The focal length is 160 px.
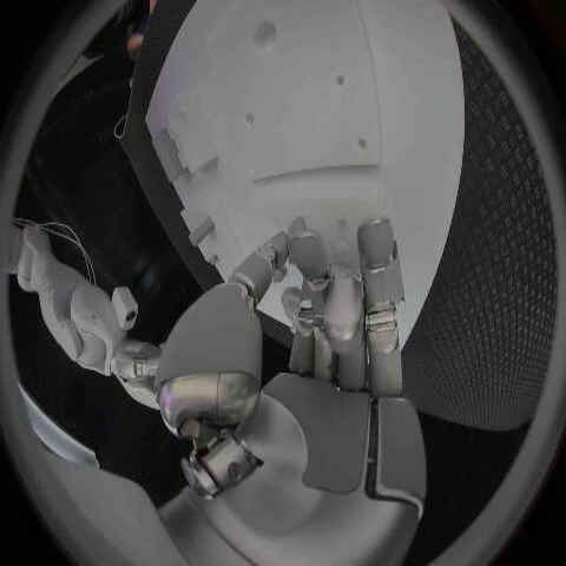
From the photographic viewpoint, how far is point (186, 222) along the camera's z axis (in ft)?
0.824

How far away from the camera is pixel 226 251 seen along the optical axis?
237 mm

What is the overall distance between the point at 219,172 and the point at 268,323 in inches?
10.52

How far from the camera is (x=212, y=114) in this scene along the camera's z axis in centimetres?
11.0

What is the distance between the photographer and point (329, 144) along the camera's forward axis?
0.082m

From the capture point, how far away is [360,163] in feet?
0.257

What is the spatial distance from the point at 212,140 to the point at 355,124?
0.446 feet

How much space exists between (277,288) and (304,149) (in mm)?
168

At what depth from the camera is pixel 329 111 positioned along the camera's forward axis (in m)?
0.070

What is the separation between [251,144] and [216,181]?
0.251 feet

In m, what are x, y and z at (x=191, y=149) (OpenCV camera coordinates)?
(-0.098, -0.113, 0.130)

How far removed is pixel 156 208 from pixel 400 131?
1.706ft

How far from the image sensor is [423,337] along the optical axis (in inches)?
5.51

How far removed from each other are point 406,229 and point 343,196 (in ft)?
0.165

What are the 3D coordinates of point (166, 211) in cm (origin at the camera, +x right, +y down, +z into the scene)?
(-28.8, -13.9, 31.5)

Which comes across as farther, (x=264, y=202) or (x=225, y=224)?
(x=225, y=224)

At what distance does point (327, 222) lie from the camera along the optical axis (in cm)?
11.6

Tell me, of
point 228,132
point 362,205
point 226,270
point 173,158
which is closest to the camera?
point 362,205

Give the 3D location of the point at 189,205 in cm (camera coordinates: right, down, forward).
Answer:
(-16.1, -10.4, 23.0)

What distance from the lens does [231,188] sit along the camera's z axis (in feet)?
0.519

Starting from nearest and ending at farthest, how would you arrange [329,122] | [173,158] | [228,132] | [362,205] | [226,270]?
[329,122] < [362,205] < [228,132] < [173,158] < [226,270]

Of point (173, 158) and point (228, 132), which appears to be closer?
point (228, 132)

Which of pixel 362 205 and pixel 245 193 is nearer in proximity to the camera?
pixel 362 205
